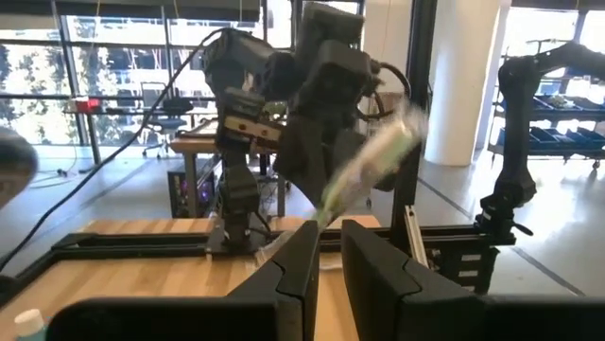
depth of the point at (584,218)
Report lengths in feet. Roughly is fine.
9
Not the pixel distance, the real one: how far is the point at (447,82) from the point at (280,77)? Report lengths in feet. Roughly is fine.
13
Would you say the point at (280,77) lies more than 0.52 feet from where the camera is? True or false?
True
